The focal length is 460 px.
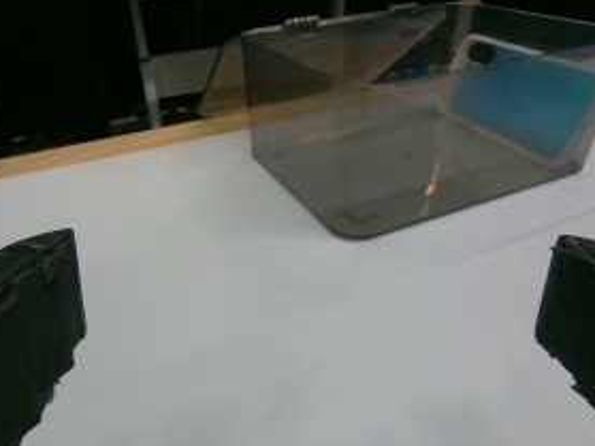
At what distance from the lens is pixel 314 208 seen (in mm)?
313

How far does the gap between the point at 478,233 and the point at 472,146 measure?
0.055 metres

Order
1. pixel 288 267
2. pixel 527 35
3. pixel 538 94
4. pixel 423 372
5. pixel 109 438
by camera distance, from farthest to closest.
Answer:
pixel 527 35, pixel 538 94, pixel 288 267, pixel 423 372, pixel 109 438

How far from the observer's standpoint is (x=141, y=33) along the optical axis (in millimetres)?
1551

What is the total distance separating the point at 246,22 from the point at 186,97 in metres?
0.392

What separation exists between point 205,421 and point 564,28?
376 mm

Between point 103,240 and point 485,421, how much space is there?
0.240 m

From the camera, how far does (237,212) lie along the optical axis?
1.066 ft

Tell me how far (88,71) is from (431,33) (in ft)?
4.520

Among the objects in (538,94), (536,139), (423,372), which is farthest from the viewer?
(536,139)

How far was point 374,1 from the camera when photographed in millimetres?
1963

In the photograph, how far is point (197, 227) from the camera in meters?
0.310

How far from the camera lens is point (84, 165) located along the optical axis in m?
0.390

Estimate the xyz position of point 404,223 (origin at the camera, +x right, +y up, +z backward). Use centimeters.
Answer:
(6.8, 0.0, -30.3)

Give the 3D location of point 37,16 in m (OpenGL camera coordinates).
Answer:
(-0.839, 0.667, -1.442)

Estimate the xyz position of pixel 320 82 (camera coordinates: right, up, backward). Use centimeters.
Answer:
(1.2, 7.8, -26.1)

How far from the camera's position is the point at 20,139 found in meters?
1.748

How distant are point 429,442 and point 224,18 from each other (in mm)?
1882

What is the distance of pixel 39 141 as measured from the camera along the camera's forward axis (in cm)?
172.1

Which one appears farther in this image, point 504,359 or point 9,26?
point 9,26

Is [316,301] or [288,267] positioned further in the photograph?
[288,267]

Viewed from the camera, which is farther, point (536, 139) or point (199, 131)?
point (199, 131)

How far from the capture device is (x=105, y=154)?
448 millimetres
